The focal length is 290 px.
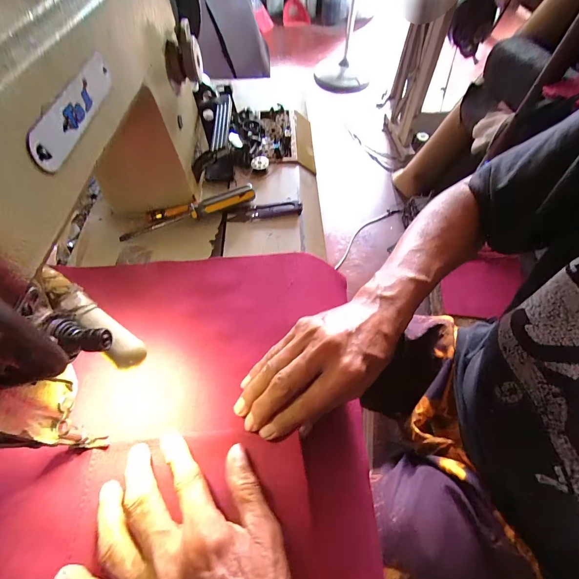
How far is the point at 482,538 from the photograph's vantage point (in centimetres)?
28.6

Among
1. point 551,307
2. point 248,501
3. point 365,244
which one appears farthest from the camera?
point 365,244

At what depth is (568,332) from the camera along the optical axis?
24.9 centimetres

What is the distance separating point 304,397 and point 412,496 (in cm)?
21.6

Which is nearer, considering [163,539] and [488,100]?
[163,539]

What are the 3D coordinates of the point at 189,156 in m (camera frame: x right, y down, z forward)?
(-0.123, -0.163, 0.362)

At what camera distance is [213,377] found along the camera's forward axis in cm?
26.6

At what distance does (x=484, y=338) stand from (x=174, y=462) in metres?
0.428

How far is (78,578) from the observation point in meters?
0.185

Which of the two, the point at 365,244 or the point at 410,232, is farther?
the point at 365,244

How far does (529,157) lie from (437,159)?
4.264 ft

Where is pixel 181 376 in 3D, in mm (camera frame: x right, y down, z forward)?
(-97, 78, 265)

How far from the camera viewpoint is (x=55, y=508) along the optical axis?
21.5 cm

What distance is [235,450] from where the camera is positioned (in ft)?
0.733

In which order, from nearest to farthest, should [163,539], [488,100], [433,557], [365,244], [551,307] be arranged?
[163,539] < [551,307] < [433,557] < [488,100] < [365,244]

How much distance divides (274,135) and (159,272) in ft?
0.902

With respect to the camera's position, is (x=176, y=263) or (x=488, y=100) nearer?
(x=176, y=263)

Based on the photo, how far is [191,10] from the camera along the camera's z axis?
1.220 feet

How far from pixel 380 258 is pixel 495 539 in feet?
3.666

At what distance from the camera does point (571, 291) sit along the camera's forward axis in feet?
0.782

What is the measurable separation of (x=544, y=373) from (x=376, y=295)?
16.8cm

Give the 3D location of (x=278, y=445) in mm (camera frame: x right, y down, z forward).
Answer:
(-9, 123, 232)

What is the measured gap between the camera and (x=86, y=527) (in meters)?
0.207
